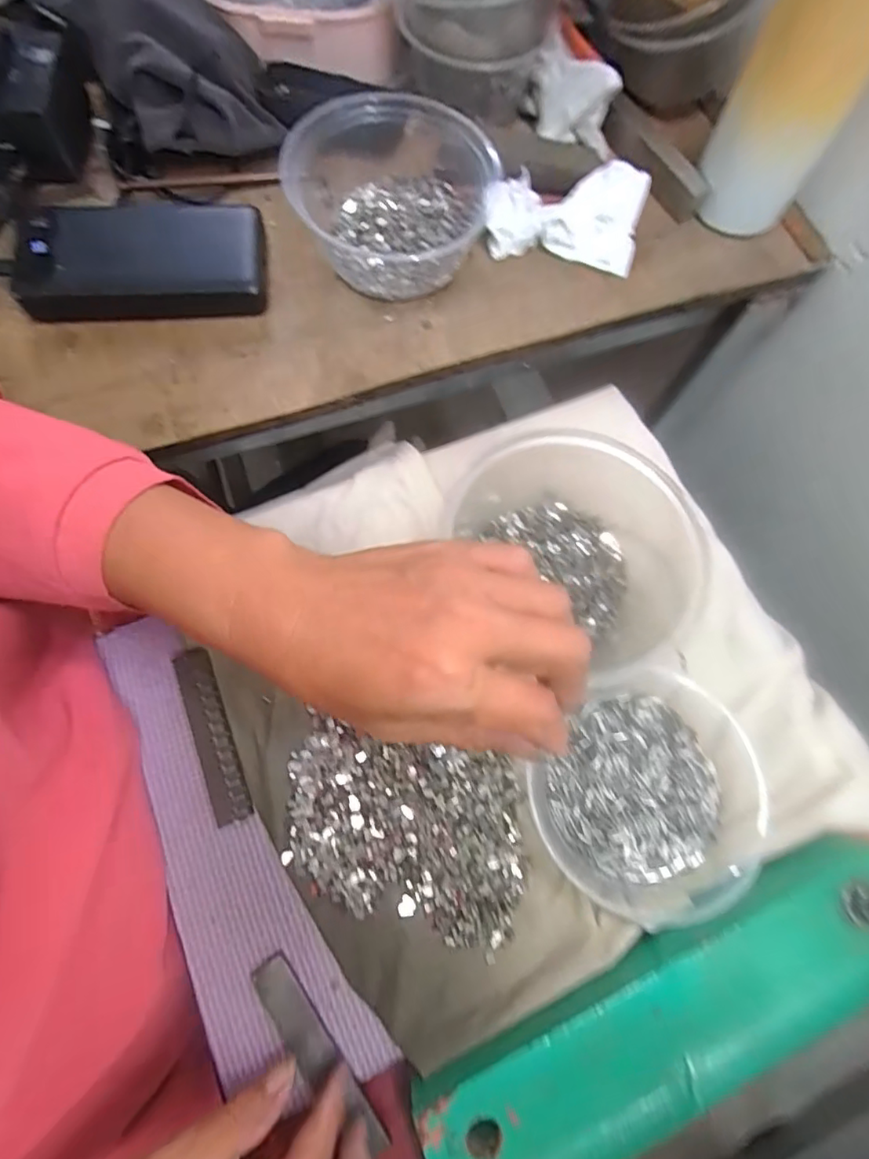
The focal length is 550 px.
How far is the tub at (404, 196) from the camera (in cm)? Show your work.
Edges: (278, 175), (503, 175)
Real size ≈ 15.3 cm
Apparent size = 503 - 278 = 225 px
Distance = focal length · real size / apparent size = 550 · 15.3 / 225 = 37.4 cm
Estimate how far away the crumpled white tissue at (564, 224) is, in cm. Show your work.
Edges: (485, 218), (640, 218)
Real size ≈ 10.9 cm
Apparent size = 640 - 485 = 155 px
Distance = focal length · real size / apparent size = 550 · 10.9 / 155 = 38.7 cm
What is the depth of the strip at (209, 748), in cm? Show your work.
Edges: (187, 649), (237, 821)
Real size ≈ 10.3 cm
Apparent size = √((237 - 187)² + (821 - 649)²) = 179 px
Distance = focal length · real size / apparent size = 550 · 10.3 / 179 = 31.6 cm
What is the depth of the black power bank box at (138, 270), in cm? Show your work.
Edges: (11, 266), (267, 257)
Real size ≈ 16.9 cm
Apparent size = √((267 - 11)² + (266 - 257)²) = 256 px
Distance = focal length · real size / apparent size = 550 · 16.9 / 256 = 36.3 cm
